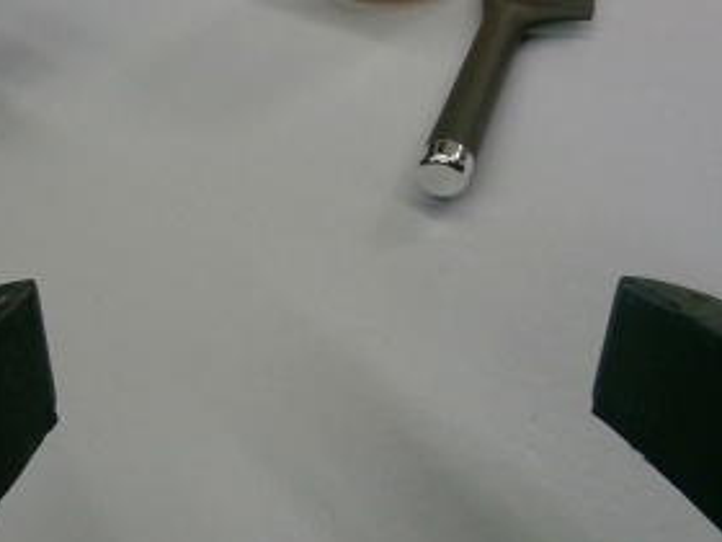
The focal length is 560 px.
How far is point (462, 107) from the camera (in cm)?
20.6
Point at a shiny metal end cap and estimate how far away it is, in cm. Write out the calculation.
Pixel: (444, 171)
Opposite edges: (436, 194), (456, 144)
Size in the image = √((456 - 436)² + (194 - 144)²) = 54 px
True size ≈ 1.8 cm
Depth = focal length × true size / size in the image = 560 × 1.8 / 54 = 18.7 cm
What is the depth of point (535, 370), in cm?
15.9
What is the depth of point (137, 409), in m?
0.184
